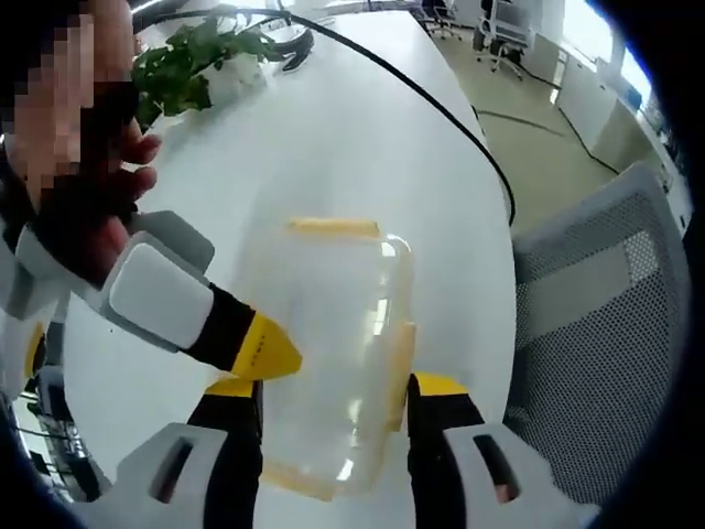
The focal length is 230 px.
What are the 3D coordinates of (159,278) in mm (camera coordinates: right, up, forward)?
(-47, -3, 44)

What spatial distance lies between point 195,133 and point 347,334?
572mm

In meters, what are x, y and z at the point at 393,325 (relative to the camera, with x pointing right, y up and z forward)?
(0.041, -0.050, 0.192)

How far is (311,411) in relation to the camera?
179 millimetres

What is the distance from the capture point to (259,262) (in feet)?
0.78

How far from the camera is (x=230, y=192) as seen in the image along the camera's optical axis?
28.9 centimetres

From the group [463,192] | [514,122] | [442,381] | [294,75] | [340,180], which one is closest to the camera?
[442,381]

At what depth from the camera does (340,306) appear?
0.21 m

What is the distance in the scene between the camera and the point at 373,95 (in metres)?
0.31

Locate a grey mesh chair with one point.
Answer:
(600, 330)

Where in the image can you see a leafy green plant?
[193,62]

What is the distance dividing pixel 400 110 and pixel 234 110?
14.86 inches

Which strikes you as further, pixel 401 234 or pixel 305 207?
pixel 305 207

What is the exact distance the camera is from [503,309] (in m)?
0.17

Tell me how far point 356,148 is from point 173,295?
0.28 meters

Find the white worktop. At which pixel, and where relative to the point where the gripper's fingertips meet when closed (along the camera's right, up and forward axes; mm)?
[364, 143], offset (25, 208, 145)

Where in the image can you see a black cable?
[441,110]

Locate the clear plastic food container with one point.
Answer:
(331, 353)

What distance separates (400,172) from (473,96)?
2006 millimetres

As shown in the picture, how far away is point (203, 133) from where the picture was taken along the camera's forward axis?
0.40m

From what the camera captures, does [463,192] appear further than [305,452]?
Yes

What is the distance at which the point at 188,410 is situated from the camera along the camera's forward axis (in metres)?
0.20
